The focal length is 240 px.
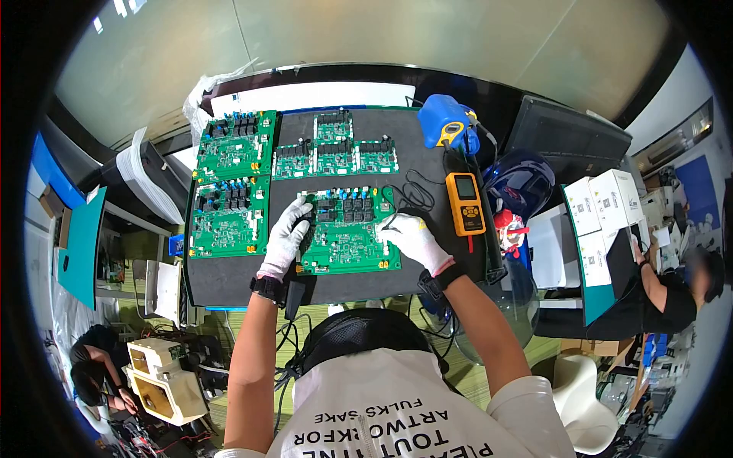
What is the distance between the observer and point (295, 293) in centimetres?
37.1

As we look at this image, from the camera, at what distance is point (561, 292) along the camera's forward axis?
126.9 cm

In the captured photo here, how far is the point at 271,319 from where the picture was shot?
0.317 metres

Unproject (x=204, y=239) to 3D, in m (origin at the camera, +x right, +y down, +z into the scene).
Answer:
(-0.389, 0.015, 0.400)

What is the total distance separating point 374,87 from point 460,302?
0.828 meters

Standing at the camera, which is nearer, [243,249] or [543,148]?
[243,249]

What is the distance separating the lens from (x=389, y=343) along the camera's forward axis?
1.207 feet

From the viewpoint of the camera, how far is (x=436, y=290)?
15.63 inches

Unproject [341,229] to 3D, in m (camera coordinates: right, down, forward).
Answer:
(-0.082, -0.006, 0.458)

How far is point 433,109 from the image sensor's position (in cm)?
48.3

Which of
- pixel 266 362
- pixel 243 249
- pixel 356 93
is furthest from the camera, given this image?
pixel 356 93

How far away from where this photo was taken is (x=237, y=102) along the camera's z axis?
690 millimetres

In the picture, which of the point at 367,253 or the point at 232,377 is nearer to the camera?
the point at 232,377

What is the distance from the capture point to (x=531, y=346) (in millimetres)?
1307

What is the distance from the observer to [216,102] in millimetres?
650

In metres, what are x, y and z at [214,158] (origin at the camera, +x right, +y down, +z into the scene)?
(-0.391, -0.170, 0.417)

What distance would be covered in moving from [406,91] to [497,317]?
80.7 centimetres

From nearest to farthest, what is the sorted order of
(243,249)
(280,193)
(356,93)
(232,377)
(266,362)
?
(232,377) < (266,362) < (243,249) < (280,193) < (356,93)

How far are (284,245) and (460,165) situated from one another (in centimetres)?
43.3

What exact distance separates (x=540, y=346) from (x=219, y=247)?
1.951m

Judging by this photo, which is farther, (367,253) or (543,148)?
(543,148)

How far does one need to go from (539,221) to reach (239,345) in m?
1.341

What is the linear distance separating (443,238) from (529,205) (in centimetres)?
76.6
